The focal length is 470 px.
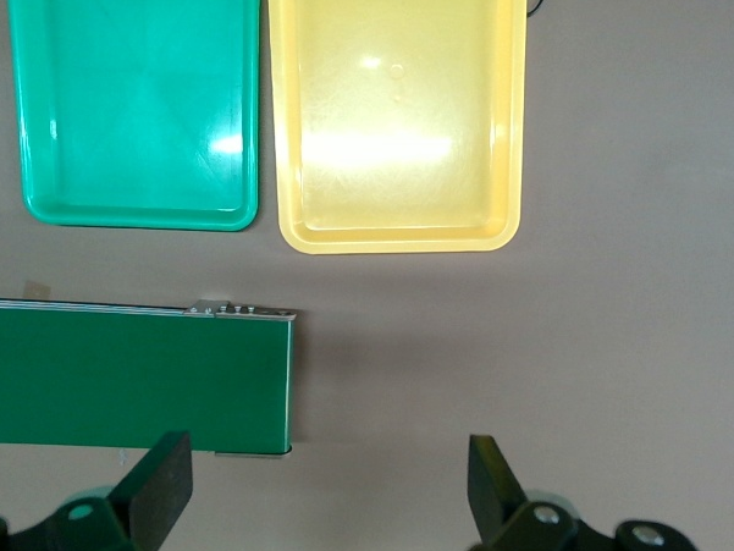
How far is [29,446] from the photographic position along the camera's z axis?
22.71 inches

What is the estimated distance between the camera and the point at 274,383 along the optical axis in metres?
0.502

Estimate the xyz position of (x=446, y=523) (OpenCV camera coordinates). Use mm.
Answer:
(102, 320, 607)

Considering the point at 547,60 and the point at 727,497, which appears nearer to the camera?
the point at 547,60

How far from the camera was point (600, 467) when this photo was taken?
1.969 feet

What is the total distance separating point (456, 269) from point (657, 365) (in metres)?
0.282

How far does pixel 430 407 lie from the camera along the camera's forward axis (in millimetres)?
581

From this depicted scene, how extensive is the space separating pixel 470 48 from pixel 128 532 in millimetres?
537

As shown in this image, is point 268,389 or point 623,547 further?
point 268,389

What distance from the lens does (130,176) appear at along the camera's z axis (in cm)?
52.9

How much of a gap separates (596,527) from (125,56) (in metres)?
0.807

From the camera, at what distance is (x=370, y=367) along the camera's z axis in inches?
22.50

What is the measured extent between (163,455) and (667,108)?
61.4 centimetres

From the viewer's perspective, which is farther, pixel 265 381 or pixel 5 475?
pixel 5 475

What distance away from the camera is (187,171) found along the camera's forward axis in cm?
53.0

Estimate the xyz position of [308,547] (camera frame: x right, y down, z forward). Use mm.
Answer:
(-76, 353, 608)

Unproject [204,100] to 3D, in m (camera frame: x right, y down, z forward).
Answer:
(-0.179, -0.193, 0.518)

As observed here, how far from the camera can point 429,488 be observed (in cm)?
59.9

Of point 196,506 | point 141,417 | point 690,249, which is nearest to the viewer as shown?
point 141,417

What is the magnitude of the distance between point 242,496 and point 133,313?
27.7 cm

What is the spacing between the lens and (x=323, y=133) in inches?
20.72

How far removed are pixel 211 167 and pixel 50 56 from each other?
20.7cm

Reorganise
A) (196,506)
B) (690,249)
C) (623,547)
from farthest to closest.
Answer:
(196,506) > (690,249) > (623,547)
